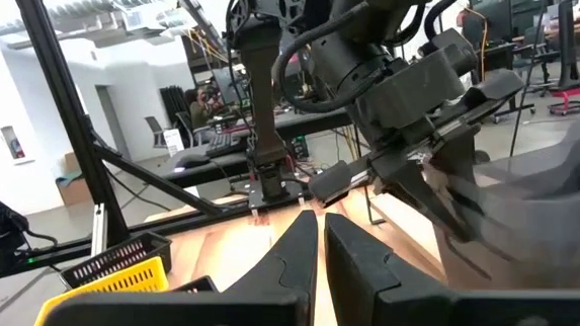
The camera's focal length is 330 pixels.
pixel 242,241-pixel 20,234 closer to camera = pixel 242,241
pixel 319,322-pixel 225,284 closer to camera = pixel 319,322
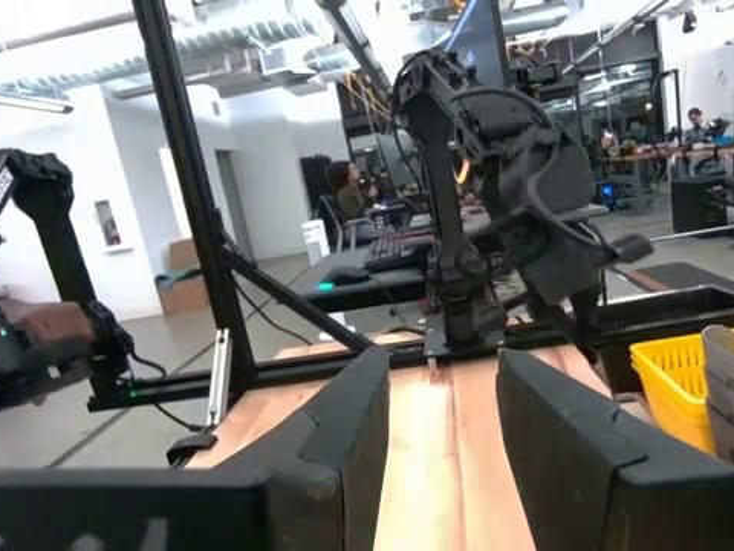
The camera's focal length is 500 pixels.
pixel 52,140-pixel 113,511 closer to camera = pixel 113,511
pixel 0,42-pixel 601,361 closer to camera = pixel 601,361
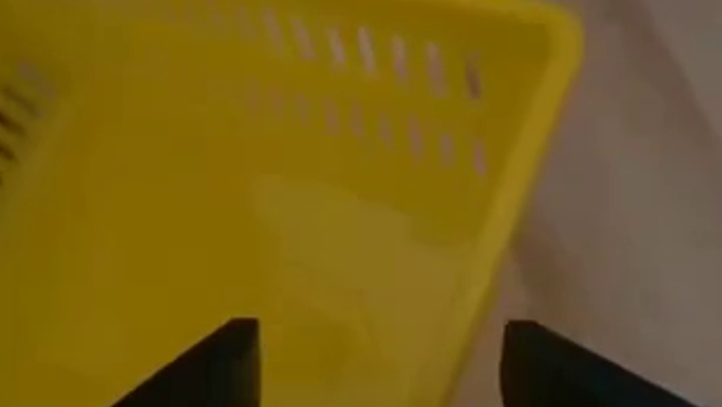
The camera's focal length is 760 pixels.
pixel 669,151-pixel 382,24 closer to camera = pixel 382,24
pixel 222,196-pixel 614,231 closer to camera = pixel 614,231
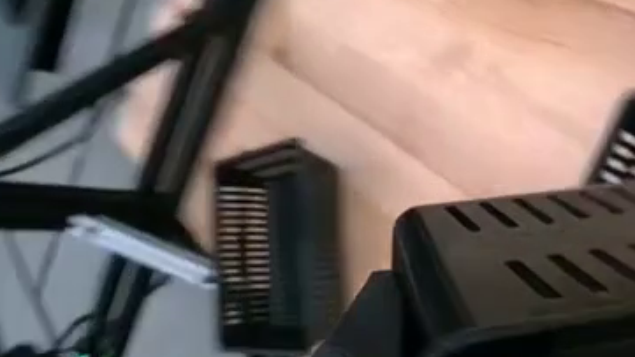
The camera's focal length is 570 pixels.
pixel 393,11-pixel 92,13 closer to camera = pixel 393,11
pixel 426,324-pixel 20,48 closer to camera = pixel 426,324
